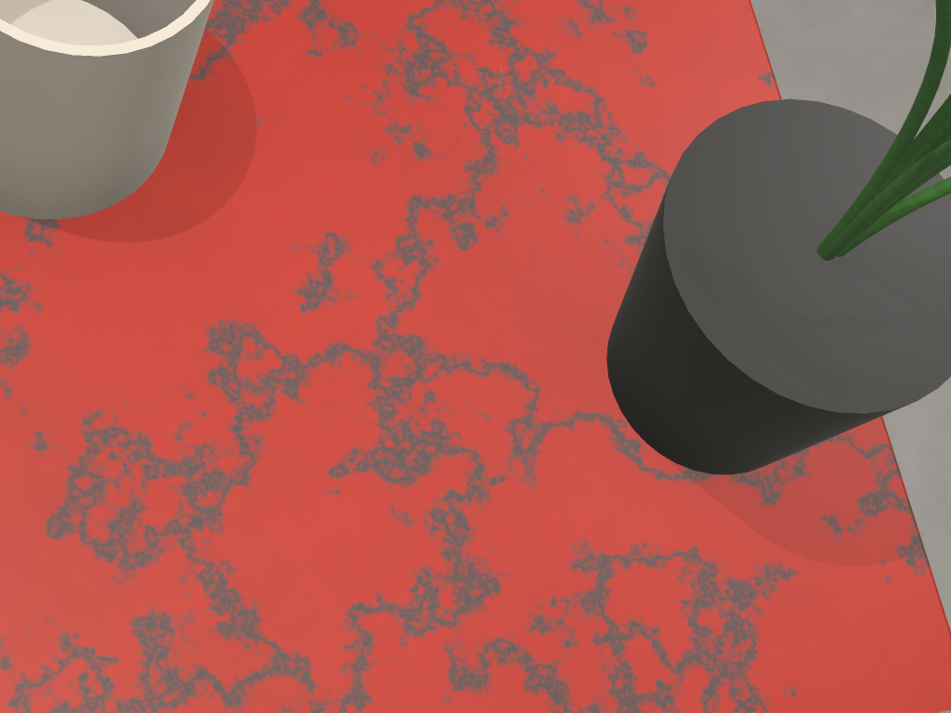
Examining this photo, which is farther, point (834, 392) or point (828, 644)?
point (828, 644)

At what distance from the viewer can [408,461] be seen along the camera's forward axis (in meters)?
0.619

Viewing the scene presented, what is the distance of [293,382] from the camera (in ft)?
2.031

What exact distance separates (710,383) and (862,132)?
3.41 inches

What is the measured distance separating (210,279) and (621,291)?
0.127 meters

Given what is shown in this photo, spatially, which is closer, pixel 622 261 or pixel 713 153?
pixel 713 153

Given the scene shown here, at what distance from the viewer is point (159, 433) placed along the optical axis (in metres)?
0.601

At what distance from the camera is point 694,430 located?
613 millimetres

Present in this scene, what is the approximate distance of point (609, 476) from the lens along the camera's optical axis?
63.6 cm

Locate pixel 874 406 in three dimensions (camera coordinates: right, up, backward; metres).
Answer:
(0.105, -0.013, -0.570)

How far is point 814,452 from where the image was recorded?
2.162ft

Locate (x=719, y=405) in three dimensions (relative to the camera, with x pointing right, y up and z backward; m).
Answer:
(0.066, -0.013, -0.588)

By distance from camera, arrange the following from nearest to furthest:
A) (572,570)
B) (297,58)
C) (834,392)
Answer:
(834,392)
(572,570)
(297,58)

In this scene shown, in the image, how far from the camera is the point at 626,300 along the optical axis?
625 mm

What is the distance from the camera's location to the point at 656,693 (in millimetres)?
612

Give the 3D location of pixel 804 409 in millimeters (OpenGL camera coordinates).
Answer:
(86, -14, -567)

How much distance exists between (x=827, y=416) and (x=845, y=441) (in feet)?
0.315

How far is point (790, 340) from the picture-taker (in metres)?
0.570

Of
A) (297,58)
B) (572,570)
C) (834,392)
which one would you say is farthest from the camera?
(297,58)

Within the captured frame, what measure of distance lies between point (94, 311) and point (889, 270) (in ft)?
0.727
